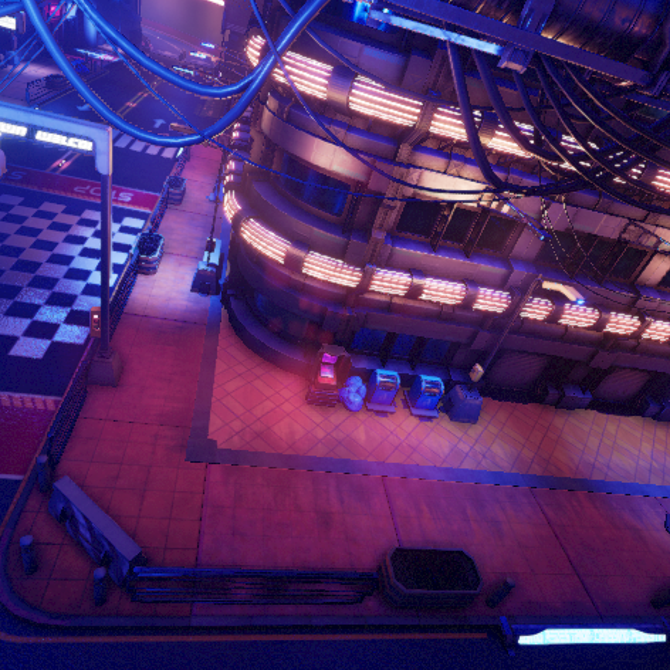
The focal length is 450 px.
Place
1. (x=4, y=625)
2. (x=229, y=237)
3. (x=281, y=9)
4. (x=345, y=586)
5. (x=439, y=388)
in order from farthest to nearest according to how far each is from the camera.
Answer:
(x=229, y=237), (x=439, y=388), (x=281, y=9), (x=345, y=586), (x=4, y=625)

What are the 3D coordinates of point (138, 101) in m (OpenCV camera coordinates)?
(-18.18, -21.57, 40.21)

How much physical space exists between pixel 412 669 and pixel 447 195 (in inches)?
448

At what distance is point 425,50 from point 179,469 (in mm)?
11955

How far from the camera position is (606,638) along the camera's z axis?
38.3 ft

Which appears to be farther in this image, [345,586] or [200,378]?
[200,378]

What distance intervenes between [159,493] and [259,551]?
2.79m

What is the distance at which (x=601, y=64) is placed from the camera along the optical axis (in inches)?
287

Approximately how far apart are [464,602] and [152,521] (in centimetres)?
737

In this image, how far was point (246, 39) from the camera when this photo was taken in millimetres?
14189

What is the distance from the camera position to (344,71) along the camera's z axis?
10.4 meters

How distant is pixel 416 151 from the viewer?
478 inches

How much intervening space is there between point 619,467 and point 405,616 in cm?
1086

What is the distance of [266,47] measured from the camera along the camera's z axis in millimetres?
11316

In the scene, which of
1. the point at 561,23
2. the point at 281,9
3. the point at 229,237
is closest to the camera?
the point at 561,23

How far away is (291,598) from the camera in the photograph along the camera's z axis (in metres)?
10.1

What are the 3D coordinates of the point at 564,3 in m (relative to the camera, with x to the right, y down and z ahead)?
(3.48, -5.07, 6.92)

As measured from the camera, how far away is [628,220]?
14100 millimetres

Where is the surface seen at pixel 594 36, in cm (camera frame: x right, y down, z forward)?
(416, -484, 736)

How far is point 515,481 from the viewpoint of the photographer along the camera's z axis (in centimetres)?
1487

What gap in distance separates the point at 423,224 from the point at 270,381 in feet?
23.2

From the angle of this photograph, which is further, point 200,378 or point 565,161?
point 200,378

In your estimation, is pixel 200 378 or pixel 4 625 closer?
pixel 4 625
